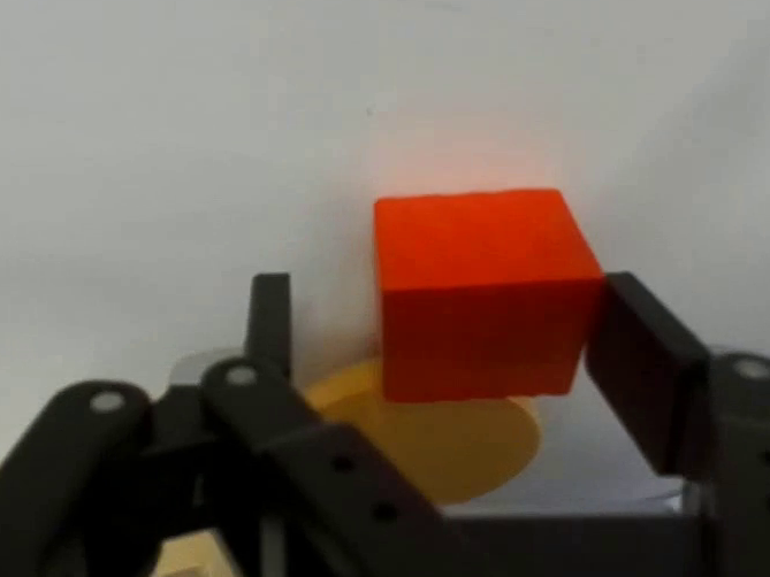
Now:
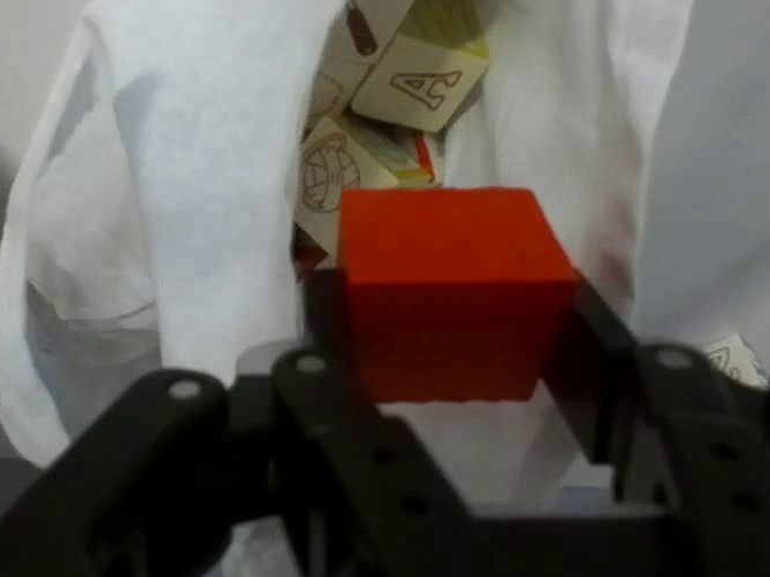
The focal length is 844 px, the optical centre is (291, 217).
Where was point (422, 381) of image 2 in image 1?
moved
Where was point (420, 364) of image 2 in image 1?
moved
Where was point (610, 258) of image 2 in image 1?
moved
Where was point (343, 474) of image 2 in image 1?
on the gripper
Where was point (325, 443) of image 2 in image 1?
on the gripper
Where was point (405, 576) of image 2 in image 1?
on the gripper
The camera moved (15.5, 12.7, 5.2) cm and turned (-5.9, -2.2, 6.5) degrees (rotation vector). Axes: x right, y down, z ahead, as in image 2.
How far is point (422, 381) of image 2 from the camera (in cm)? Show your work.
Match in image 1: it moved, so can't triangulate
Estimated depth: about 16.1 cm
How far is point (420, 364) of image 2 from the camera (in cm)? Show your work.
Match in image 1: it moved, so can't triangulate
Estimated depth: about 15.8 cm
